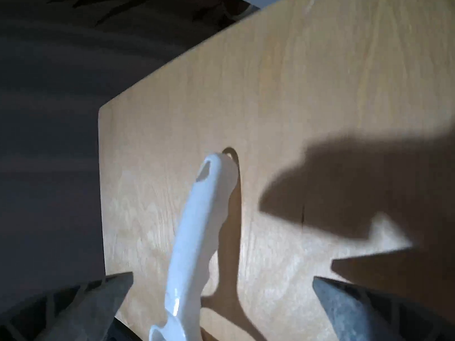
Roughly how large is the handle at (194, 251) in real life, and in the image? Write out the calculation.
True size ≈ 10.4 cm
Edges: (176, 317), (221, 154)
Size in pixels = √((221 − 176)² + (317 − 154)²) = 169 px
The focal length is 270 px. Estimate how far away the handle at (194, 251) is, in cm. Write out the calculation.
Depth = focal length × true size ÷ size in pixels = 270 × 10.4 ÷ 169 = 16.6 cm
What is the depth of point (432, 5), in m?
0.082
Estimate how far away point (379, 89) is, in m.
0.104
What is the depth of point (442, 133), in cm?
8.8
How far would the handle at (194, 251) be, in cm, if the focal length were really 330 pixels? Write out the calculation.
Depth = focal length × true size ÷ size in pixels = 330 × 10.4 ÷ 169 = 20.3 cm
